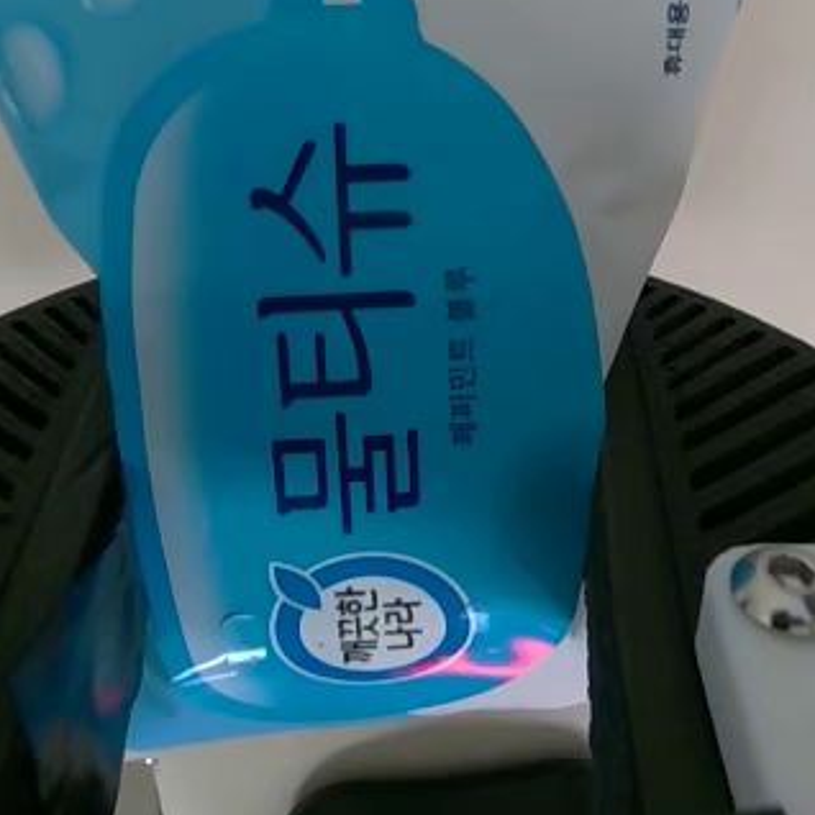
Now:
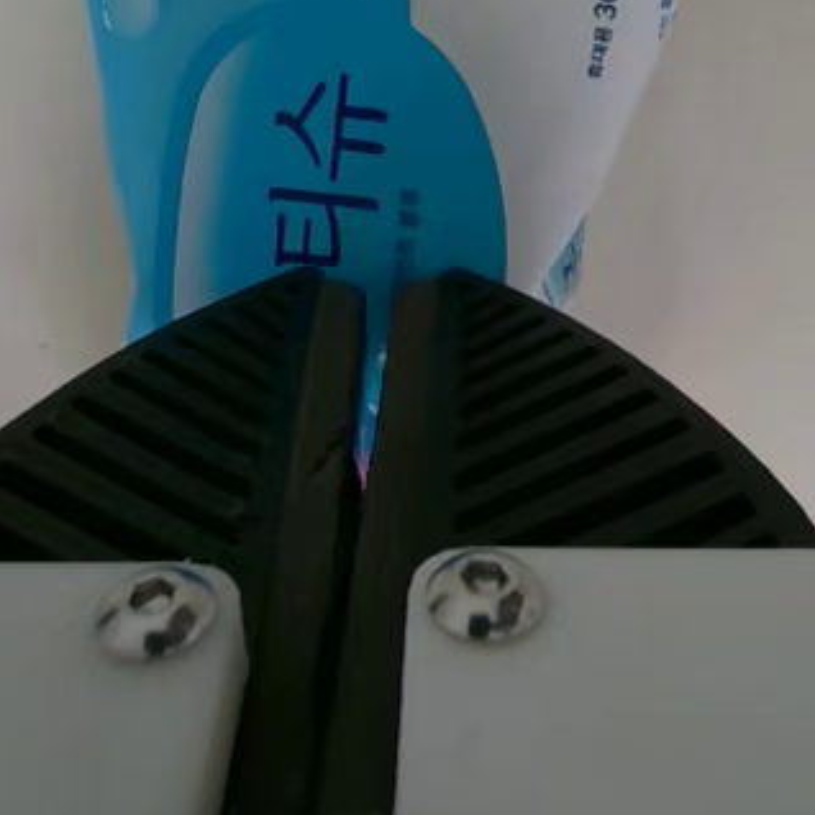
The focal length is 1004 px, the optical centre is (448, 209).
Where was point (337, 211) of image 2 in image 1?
moved
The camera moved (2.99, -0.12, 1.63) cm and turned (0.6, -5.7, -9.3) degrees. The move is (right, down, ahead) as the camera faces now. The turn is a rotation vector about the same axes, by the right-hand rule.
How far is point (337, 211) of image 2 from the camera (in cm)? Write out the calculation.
Same point in image 1: it moved, so can't triangulate
Depth ≈ 12.5 cm
